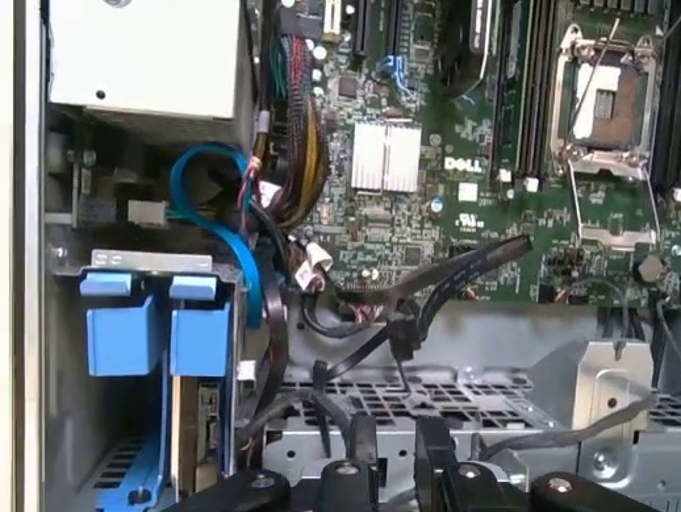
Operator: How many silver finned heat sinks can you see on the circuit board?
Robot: There is one silver finned heat sink.
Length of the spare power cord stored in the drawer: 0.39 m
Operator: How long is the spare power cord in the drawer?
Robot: The spare power cord is 0.39 m long.
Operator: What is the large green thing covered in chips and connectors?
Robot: A computer motherboard
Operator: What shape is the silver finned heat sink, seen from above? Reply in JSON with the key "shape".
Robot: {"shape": "rectangular"}
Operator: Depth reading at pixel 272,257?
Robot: Roughly 26.6 cm.
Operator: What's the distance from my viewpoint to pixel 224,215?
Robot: Roughly 27.8 cm.
